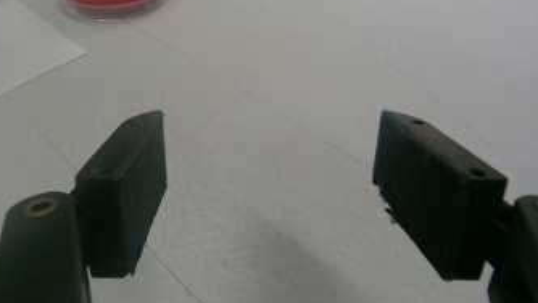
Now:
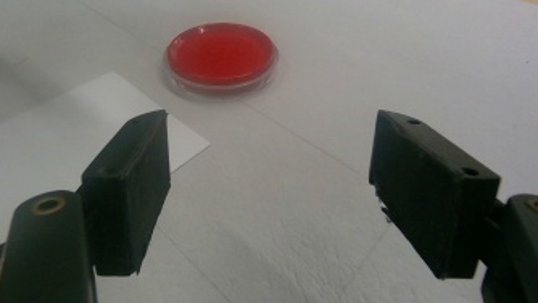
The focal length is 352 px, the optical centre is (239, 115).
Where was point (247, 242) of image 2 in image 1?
[95, 120]
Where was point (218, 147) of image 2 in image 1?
[93, 55]
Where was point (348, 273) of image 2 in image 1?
[175, 139]
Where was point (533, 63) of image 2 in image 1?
out of view
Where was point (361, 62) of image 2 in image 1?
out of view
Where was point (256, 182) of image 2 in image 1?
[119, 79]
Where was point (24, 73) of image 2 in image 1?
out of view
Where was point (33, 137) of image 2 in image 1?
out of view
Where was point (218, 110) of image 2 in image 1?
[103, 28]
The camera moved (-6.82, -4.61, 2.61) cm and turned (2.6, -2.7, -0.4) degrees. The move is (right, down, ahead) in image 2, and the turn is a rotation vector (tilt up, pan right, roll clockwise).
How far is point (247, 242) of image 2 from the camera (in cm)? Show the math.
Same point in image 1: (95, 120)
Lens distortion: small
Corrected for the turn = (95, 120) rotated by (-2.6, 2.7, 0.4) degrees = (114, 135)
Shift in x = 114 - 247 = -133 px
Pixels from centre = 114 - 239 = -125 px
Depth = (focal length * move right - pixels from centre * move ahead) / shift = (352 * (-6.82) - (-125) * 2.61) / (-133) = (-2400.64 - (-326.25)) / (-133) = -2074.39 / (-133) = 15.6 cm
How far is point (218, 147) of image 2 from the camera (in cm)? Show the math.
Same point in image 1: (93, 55)
Lens distortion: small
Corrected for the turn = (93, 55) rotated by (-2.6, 2.7, 0.4) degrees = (113, 71)
Shift in x = 113 - 218 = -105 px
Pixels from centre = 113 - 239 = -126 px
Depth = (focal length * move right - pixels from centre * move ahead) / shift = (352 * (-6.82) - (-126) * 2.61) / (-105) = (-2400.64 - (-328.86)) / (-105) = -2071.78 / (-105) = 19.7 cm
